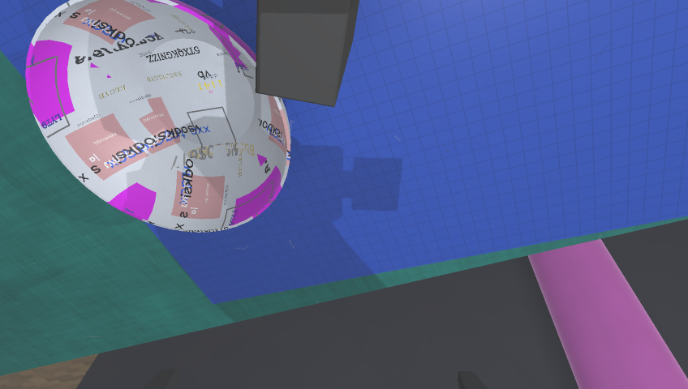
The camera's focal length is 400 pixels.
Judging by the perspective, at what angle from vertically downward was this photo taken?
37 deg.
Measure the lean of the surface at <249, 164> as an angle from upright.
39 deg.
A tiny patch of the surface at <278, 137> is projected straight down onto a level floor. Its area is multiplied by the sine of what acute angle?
32 deg.
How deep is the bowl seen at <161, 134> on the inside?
0.046 m.
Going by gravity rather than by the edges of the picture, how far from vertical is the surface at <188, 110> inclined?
90 deg.
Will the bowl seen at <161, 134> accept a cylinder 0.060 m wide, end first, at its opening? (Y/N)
Y.
